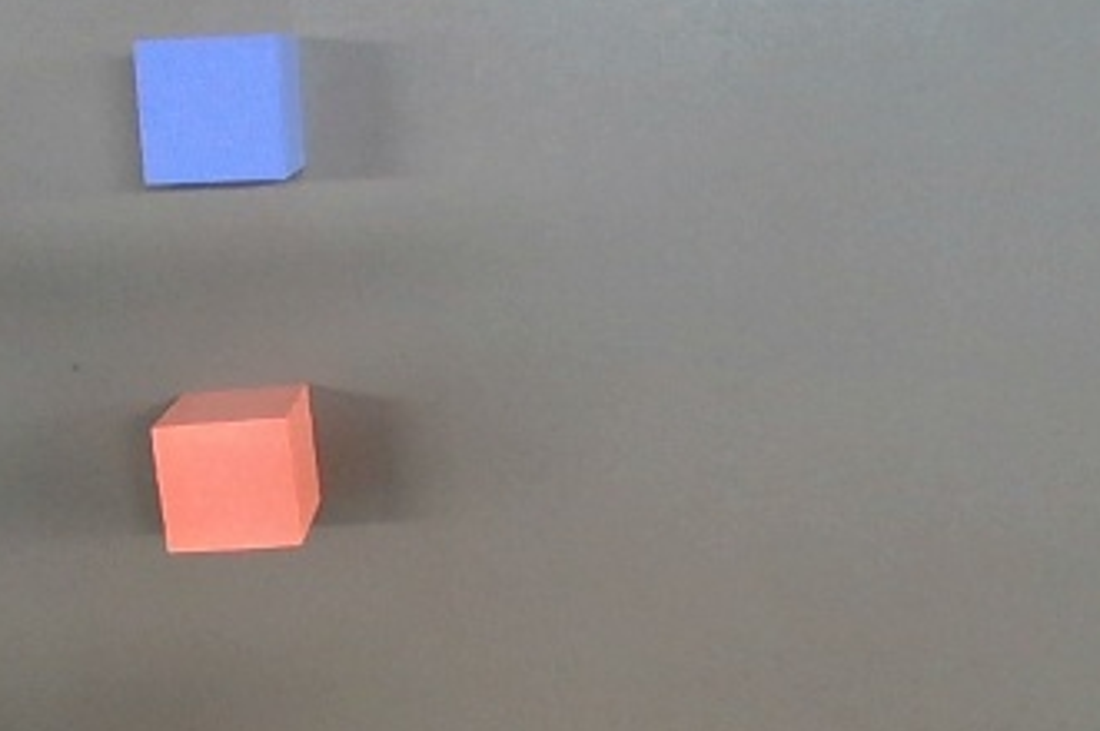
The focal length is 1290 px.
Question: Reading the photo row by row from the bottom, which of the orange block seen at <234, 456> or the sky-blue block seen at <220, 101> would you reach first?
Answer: The orange block

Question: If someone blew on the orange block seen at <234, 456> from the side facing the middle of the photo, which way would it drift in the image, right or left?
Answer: Left

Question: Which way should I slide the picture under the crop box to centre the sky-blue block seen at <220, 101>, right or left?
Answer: Right

